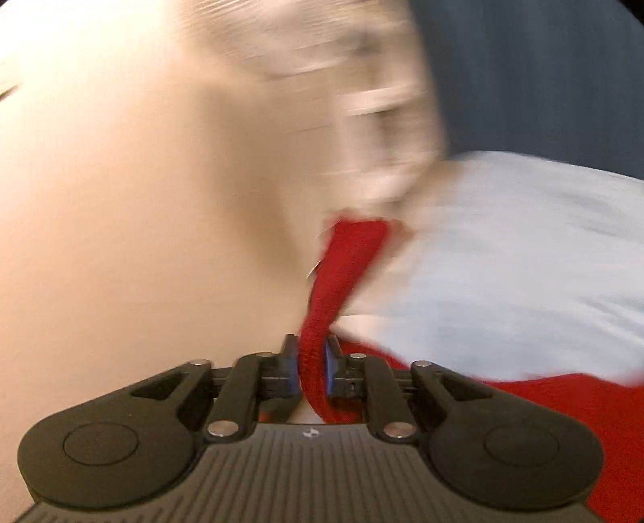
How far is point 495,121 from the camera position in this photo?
2.680 ft

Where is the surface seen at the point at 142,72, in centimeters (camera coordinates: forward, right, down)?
(43.3, -34.5, -39.8)

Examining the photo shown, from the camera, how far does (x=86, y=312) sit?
1.509 ft

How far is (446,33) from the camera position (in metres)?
0.702

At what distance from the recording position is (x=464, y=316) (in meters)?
0.366

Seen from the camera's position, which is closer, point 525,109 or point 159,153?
point 159,153

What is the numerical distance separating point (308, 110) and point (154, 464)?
2.505 ft

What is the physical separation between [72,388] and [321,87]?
0.867 metres

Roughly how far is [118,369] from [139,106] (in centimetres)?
55.1

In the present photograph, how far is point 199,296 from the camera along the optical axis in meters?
0.675

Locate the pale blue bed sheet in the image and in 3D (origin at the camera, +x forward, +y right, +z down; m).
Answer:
(502, 262), at (0.438, 0.323, -0.013)

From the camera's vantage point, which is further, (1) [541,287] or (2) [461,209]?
(2) [461,209]

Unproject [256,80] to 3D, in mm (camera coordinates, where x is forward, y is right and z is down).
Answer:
(666, -148, -498)

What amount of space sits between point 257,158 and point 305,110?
17.5 centimetres

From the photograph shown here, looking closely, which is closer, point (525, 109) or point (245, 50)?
point (245, 50)

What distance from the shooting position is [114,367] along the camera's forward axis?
518 millimetres

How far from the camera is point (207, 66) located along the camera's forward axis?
1.796 feet

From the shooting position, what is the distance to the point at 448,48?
0.739 metres

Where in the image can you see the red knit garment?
(342,265)
